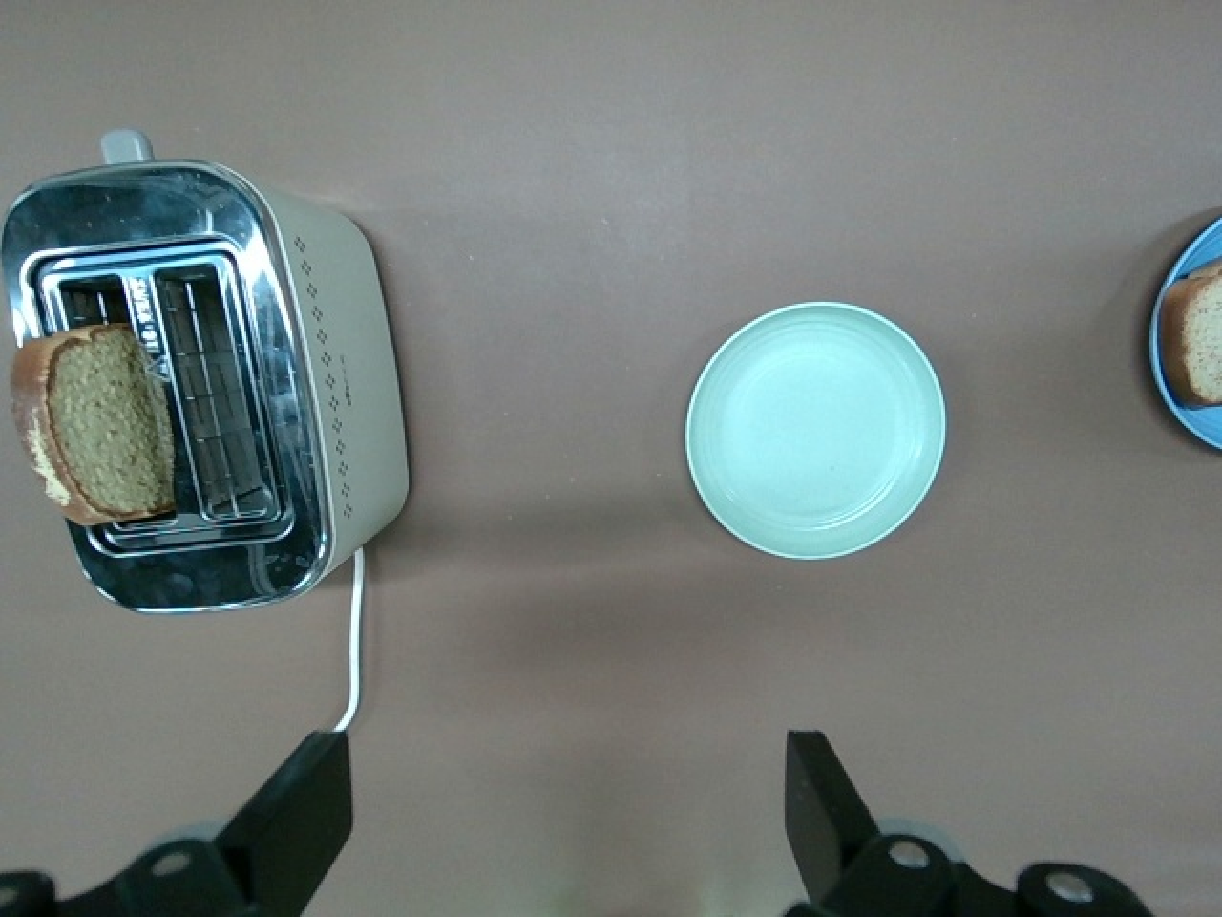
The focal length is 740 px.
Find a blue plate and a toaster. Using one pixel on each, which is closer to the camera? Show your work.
Blue plate: at (816, 415), depth ≈ 58.1 cm
Toaster: at (243, 285), depth ≈ 39.4 cm
Comparison: 39.4 < 58.1
Answer: toaster
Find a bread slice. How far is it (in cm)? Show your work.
Pixel: (90, 409)
Opposite edges: (79, 329), (106, 520)
Span in pixels = √((106 − 79)² + (520 − 329)²) = 193 px
Physical span ≈ 10.1 cm
Distance from the camera = focal length × physical span ÷ span in pixels = 740 × 10.1 ÷ 193 = 38.7 cm
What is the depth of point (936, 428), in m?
0.567
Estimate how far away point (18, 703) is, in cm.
63.8
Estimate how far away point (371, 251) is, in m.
0.546
